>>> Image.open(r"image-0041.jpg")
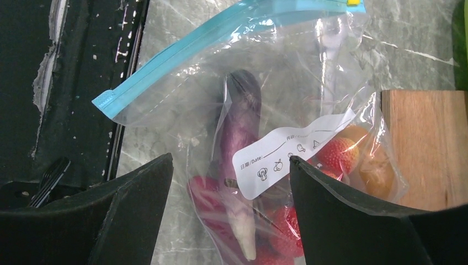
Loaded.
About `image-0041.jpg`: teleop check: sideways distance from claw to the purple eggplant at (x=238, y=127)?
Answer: right by 6 mm
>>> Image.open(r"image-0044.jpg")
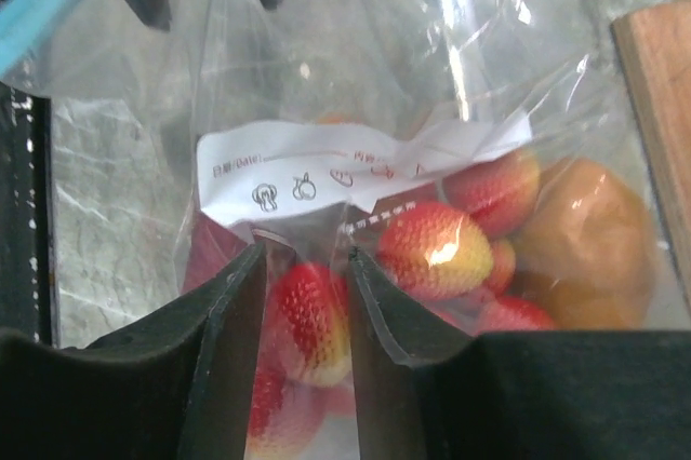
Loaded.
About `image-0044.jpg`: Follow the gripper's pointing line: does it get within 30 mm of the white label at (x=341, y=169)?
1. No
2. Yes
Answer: 2. Yes
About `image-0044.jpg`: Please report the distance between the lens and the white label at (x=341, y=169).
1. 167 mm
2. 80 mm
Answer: 1. 167 mm
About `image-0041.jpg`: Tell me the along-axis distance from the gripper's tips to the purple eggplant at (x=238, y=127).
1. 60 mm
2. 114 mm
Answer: 1. 60 mm
